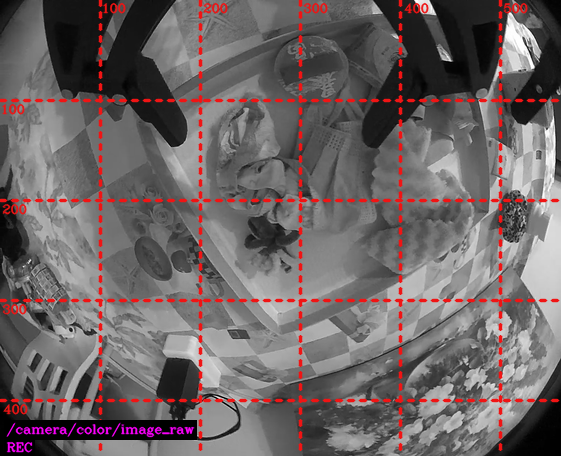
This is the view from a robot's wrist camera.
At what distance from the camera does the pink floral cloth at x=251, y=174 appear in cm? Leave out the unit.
13.0

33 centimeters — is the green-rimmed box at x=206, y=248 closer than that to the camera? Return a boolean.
True

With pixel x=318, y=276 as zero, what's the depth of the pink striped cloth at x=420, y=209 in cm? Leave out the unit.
-6.0

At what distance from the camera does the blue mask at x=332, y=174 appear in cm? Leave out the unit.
14.6

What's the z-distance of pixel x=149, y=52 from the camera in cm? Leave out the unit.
12.4

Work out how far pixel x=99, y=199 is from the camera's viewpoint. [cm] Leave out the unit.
16.3

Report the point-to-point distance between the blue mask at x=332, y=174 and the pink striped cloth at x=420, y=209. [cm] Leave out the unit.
7.8

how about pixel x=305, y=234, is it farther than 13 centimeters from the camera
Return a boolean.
True

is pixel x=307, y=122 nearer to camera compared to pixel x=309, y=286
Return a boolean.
True

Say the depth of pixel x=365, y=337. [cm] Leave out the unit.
25.3

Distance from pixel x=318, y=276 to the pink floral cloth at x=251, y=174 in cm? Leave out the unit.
12.7

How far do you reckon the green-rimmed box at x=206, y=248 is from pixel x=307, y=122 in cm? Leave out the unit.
12.1

